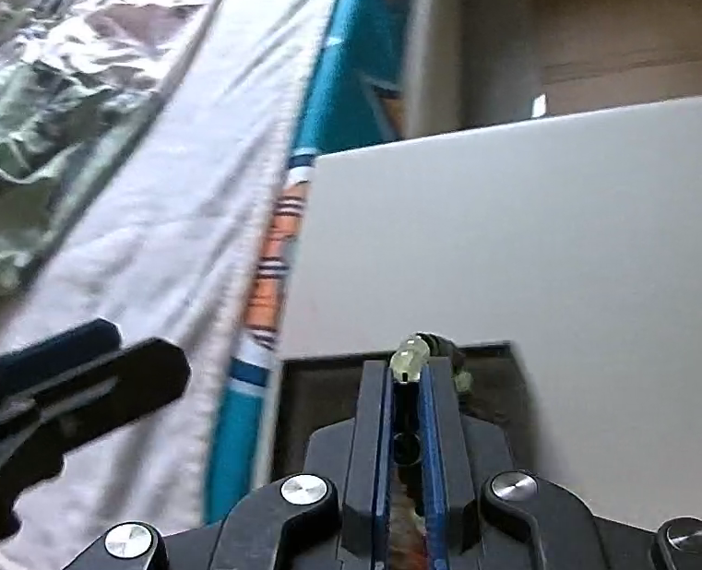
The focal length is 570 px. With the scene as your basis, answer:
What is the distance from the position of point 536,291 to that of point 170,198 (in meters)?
0.297

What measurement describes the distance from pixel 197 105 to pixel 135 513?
35.1 centimetres

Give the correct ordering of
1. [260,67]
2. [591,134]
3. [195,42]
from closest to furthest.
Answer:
[591,134] < [260,67] < [195,42]

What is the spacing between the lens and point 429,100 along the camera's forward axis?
26.44 inches

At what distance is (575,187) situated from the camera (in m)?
0.293

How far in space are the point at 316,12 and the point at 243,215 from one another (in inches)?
9.17

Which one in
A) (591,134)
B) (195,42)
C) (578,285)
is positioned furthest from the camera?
(195,42)

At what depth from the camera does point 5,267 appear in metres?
0.477

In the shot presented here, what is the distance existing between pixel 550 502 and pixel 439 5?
83.7 centimetres

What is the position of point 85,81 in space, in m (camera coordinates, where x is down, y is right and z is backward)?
(-0.215, -0.298, -0.551)

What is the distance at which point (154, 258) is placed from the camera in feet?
1.352

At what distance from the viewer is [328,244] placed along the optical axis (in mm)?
349

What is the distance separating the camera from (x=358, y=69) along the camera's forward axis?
1.618 ft

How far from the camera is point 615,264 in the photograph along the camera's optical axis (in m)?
0.264

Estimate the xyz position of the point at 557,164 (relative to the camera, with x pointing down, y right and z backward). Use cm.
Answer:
(-6.8, 11.8, -30.5)

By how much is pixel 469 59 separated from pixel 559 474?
93.7 cm

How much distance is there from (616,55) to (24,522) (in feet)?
3.452

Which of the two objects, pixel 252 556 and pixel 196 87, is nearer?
pixel 252 556

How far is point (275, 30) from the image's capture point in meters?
0.499

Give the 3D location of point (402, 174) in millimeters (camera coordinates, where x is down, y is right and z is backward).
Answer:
(-69, 32, -350)

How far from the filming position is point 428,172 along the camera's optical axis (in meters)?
0.343

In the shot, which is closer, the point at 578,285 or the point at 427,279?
the point at 578,285

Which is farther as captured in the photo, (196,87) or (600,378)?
(196,87)
